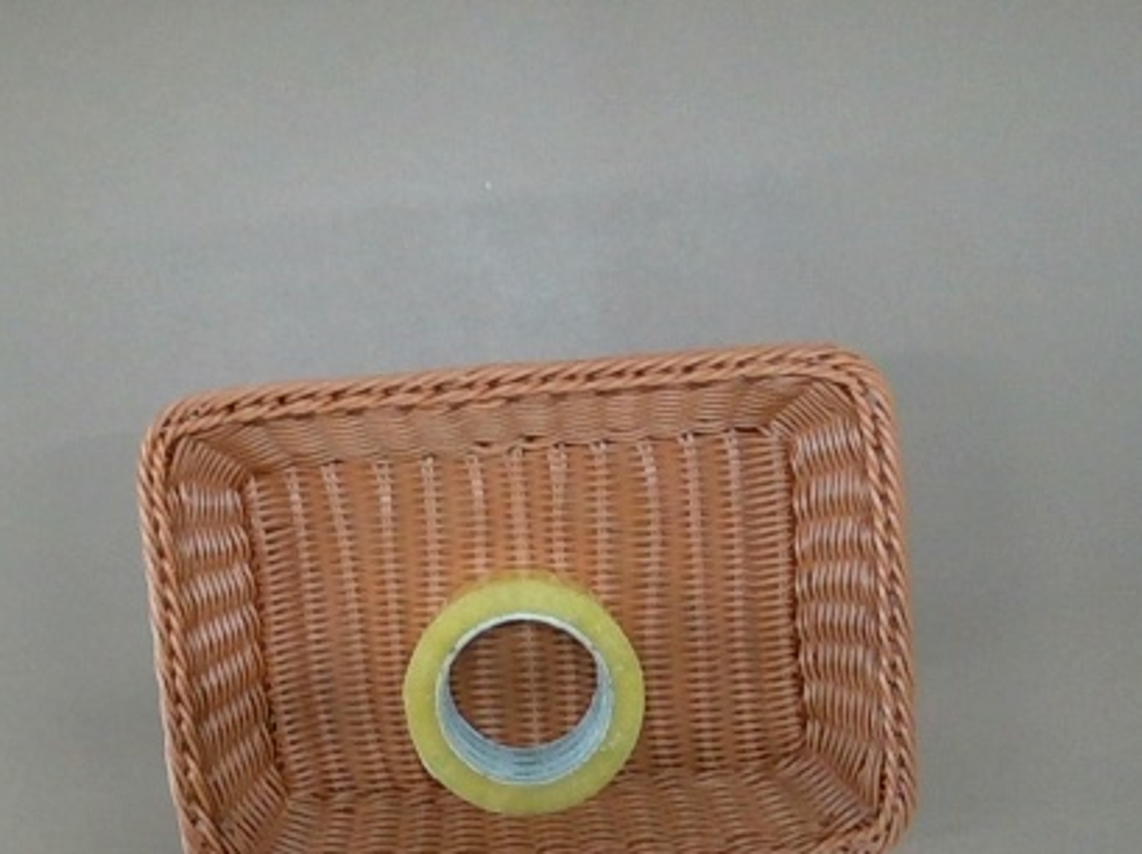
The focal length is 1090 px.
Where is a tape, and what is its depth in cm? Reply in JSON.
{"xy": [529, 696], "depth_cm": 55.0}
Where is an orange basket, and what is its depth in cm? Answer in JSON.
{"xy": [205, 685], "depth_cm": 49.8}
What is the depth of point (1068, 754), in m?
0.56
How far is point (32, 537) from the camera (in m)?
0.56
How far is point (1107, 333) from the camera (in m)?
0.54
